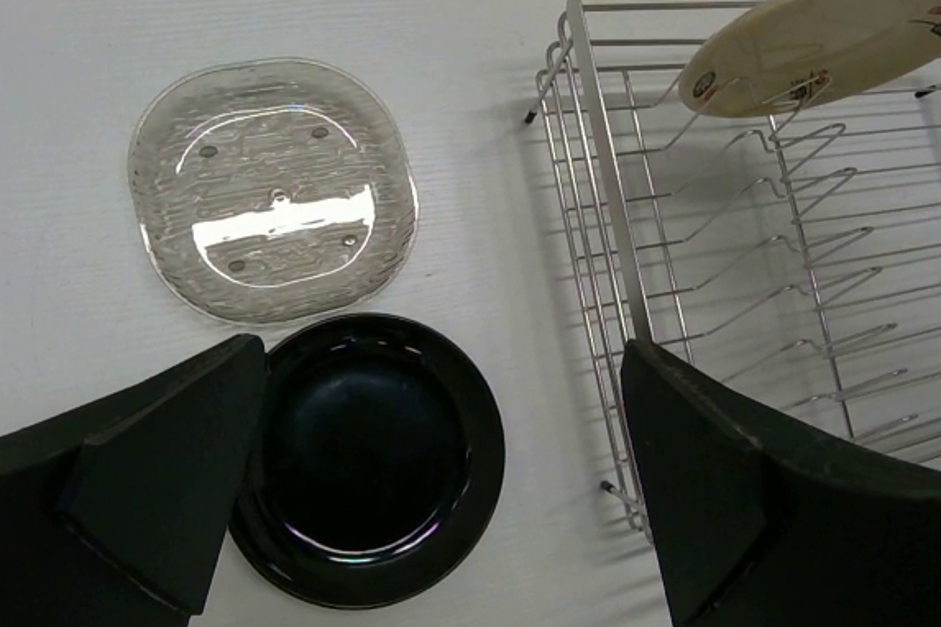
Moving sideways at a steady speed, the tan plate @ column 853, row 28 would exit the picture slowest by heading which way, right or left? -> left
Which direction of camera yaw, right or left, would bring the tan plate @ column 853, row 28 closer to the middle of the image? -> right
